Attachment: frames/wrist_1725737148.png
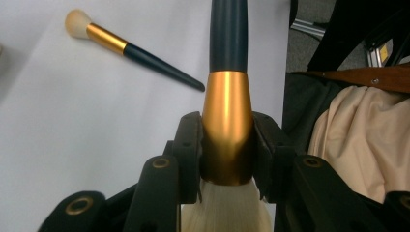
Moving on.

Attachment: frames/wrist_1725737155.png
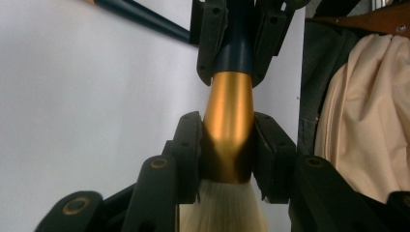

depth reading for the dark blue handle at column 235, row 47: 80 millimetres
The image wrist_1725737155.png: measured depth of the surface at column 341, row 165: 241 millimetres
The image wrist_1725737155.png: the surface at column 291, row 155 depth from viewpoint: 69 millimetres
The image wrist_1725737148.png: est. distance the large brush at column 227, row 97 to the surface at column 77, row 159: 179 millimetres
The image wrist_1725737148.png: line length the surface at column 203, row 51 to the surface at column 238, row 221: 223 millimetres
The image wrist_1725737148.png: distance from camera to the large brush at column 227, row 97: 78 millimetres
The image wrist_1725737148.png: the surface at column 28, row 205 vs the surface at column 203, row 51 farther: the surface at column 203, row 51
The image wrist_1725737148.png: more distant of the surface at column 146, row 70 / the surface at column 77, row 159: the surface at column 146, row 70
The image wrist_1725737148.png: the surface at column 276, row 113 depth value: 243 millimetres
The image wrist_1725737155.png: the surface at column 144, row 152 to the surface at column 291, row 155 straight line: 125 millimetres
